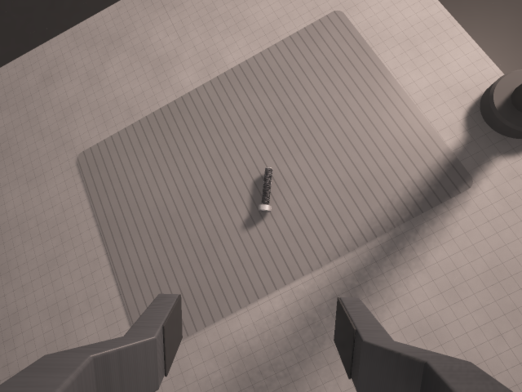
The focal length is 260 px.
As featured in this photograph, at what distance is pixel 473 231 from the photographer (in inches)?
13.10

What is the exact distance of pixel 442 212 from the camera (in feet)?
1.125

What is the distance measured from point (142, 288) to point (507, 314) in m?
0.467

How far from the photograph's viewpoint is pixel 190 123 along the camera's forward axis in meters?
0.424

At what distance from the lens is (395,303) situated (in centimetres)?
32.9

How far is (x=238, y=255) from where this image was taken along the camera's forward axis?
0.369 m

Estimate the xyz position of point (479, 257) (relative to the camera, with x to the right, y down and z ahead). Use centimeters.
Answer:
(27.2, 7.6, 32.6)

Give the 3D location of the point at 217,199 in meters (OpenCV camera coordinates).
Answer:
(-0.064, 0.004, 0.391)

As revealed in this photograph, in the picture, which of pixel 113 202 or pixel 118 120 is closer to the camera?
pixel 113 202

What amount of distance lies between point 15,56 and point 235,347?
2.321m

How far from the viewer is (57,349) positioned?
1.251 feet

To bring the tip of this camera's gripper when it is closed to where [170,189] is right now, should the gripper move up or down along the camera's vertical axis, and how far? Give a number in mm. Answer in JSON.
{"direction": "up", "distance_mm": 59}

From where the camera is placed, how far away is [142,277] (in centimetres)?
38.3

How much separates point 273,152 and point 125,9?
1.357 feet

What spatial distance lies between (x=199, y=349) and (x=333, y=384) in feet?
0.579

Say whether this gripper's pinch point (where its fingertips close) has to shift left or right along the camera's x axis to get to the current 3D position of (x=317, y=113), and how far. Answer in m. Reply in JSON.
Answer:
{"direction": "right", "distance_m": 0.085}

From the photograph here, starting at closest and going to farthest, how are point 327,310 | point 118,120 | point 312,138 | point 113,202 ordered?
point 327,310 < point 312,138 < point 113,202 < point 118,120

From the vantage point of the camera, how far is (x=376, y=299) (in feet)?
1.093

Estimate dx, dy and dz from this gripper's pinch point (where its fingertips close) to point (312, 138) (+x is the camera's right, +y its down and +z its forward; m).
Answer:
(0.077, -0.133, 0.285)

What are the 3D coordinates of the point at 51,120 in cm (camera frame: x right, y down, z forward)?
(-37.6, -13.4, 47.0)

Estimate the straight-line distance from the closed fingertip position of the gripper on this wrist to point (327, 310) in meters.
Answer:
0.270

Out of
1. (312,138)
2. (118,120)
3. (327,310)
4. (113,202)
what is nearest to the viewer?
(327,310)

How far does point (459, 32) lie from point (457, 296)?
14.85 inches

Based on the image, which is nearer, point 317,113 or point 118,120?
point 317,113

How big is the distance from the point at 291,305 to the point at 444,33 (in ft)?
1.491

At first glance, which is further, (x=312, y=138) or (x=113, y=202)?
(x=113, y=202)

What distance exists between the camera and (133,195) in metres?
0.413
